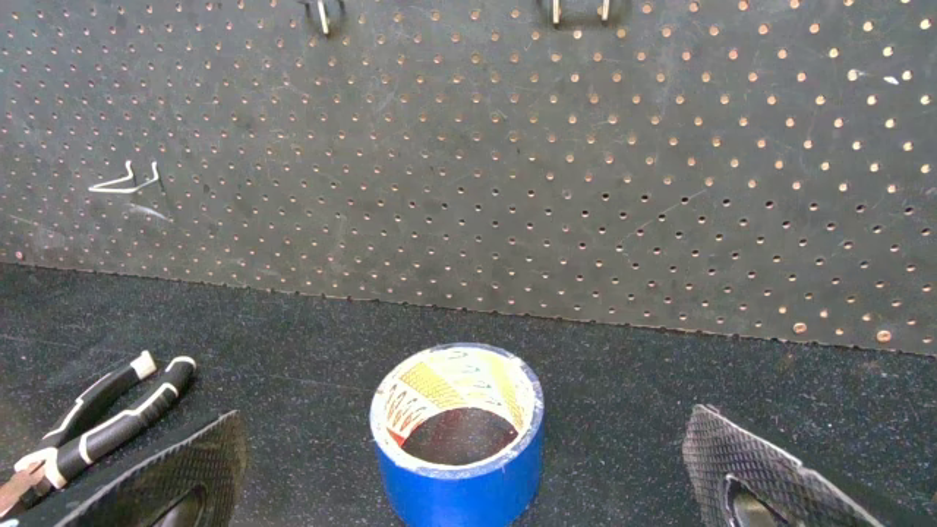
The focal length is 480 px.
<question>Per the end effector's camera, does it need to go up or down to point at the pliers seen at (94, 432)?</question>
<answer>Down.</answer>
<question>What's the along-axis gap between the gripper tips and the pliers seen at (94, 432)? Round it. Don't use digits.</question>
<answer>Five inches.</answer>
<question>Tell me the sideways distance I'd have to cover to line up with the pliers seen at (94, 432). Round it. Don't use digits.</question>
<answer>Left nine inches.</answer>
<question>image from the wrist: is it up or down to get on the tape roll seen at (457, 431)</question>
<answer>Down.</answer>
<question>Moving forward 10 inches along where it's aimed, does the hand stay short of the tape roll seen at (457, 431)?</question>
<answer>No.</answer>
